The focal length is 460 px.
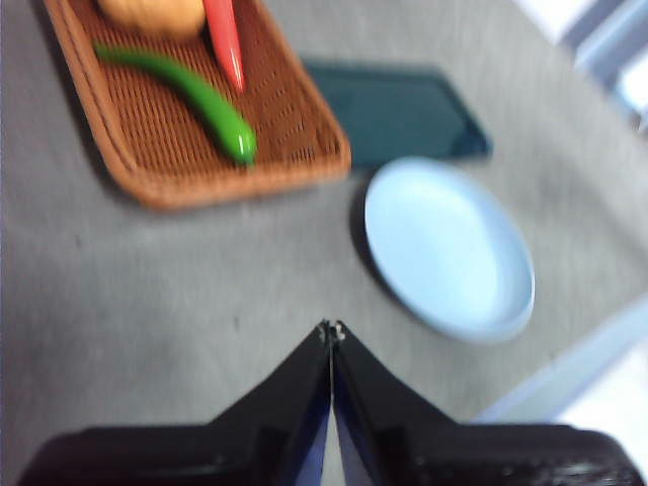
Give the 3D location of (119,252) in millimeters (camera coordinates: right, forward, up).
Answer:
(-150, 326, -6)

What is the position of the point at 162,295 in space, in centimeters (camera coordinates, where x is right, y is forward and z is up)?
(-11.9, 32.4, -3.6)

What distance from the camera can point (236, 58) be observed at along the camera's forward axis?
17.23 inches

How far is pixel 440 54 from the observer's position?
2.272ft

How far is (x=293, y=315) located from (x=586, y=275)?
397mm

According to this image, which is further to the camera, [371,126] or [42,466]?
[371,126]

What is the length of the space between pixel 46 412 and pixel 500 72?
2.469ft

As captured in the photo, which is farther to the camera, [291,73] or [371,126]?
[371,126]

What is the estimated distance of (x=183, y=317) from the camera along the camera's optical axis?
12.69 inches

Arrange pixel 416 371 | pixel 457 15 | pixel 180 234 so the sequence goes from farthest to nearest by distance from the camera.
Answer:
pixel 457 15 → pixel 416 371 → pixel 180 234

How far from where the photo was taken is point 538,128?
70.4 cm

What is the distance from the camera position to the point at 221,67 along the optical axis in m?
0.442

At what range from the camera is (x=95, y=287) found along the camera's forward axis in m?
0.307

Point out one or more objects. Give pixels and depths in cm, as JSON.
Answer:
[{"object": "wicker basket", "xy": [303, 141], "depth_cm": 41.3}, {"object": "green pepper", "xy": [193, 95], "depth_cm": 38.7}]

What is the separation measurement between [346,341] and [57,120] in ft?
1.136

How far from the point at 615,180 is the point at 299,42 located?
1.757ft

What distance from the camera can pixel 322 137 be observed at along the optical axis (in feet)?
1.316

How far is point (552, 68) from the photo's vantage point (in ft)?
2.818
